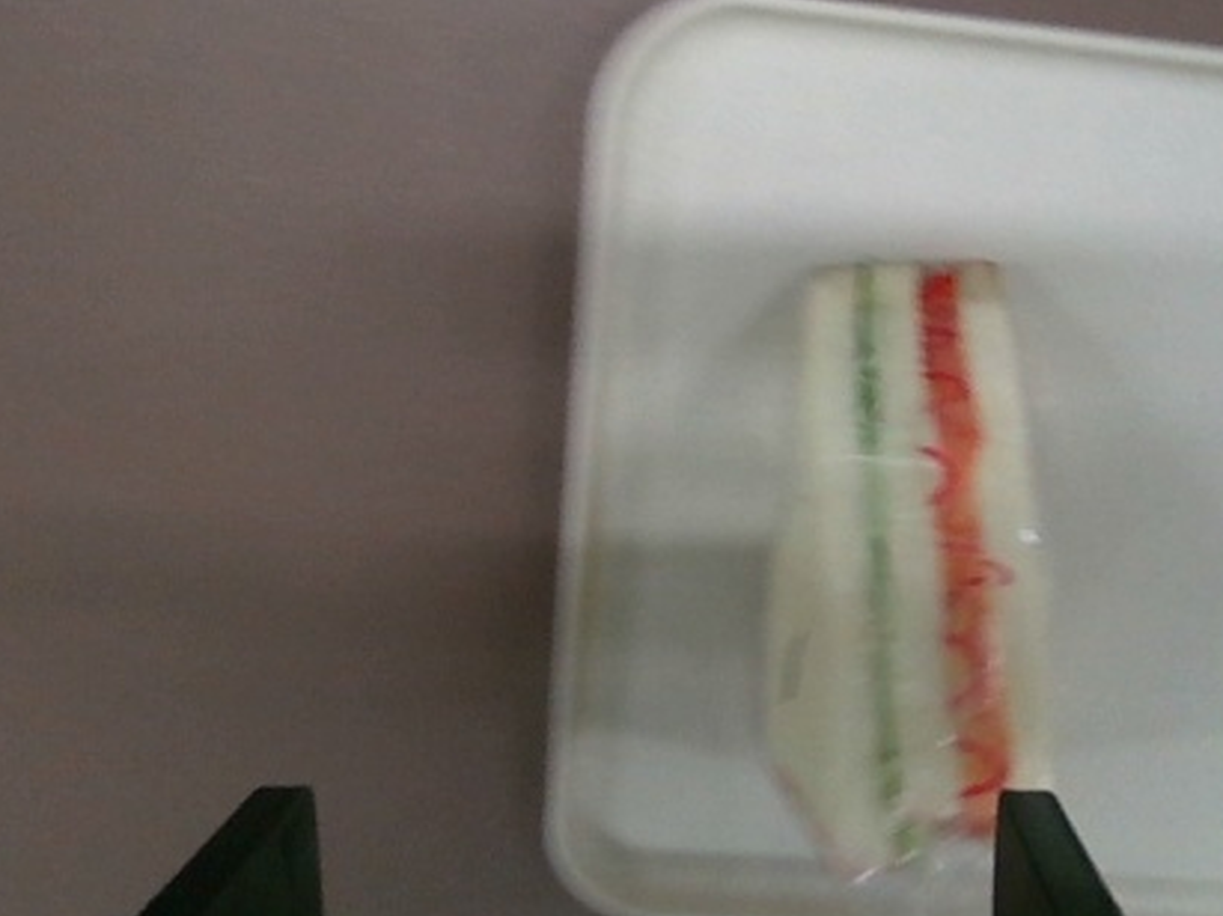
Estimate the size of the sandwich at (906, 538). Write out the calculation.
Actual size ~ 14.2 cm
Edge pixels: (906, 263), (906, 860)
Size in the image = 860 - 263 = 597 px
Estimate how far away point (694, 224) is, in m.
0.292
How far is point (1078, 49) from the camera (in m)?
0.284
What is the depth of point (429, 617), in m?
0.324
